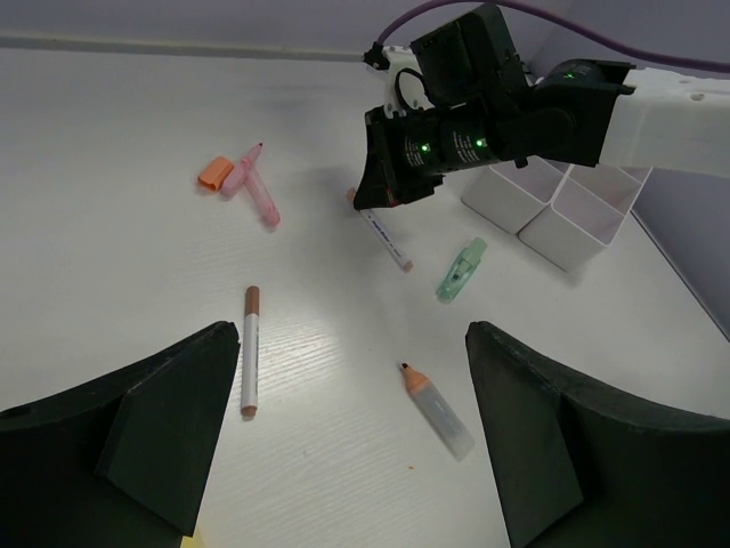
is the spot at x=445, y=351 further away than 0.4 m from cam
Yes or no? yes
In this picture, how far from the camera is the spot at x=380, y=308? Answer in meters. 0.475 m
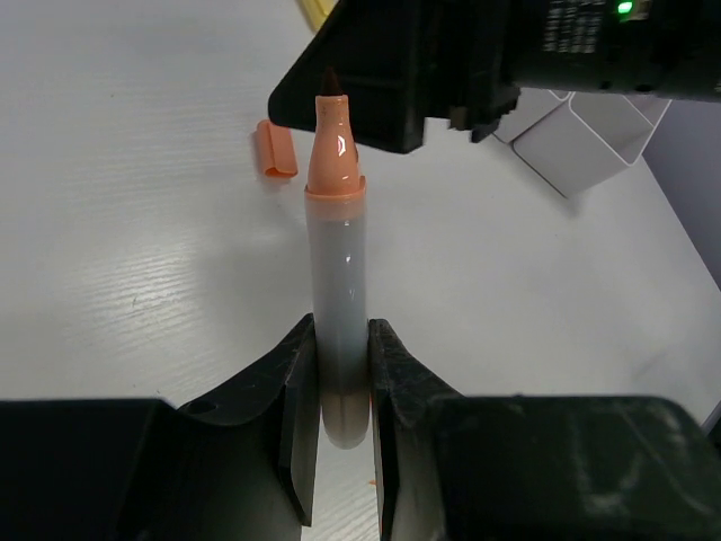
is the spot at x=570, y=176 further away than 1 m from cam
Yes or no? no
In this picture, how far from the camera is the spot at x=78, y=47? Answer in meters. 0.259 m
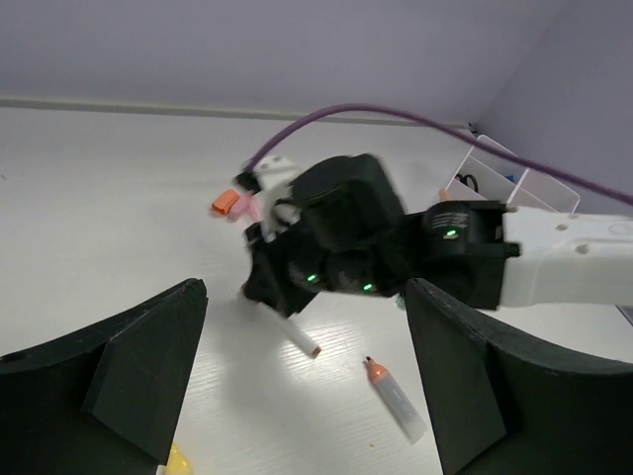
is the spot at x=449, y=391 further away than 0.06 m from cam
Yes or no? yes
In this picture, how far from the camera is the spot at x=291, y=396? Answer in meters. 0.415 m
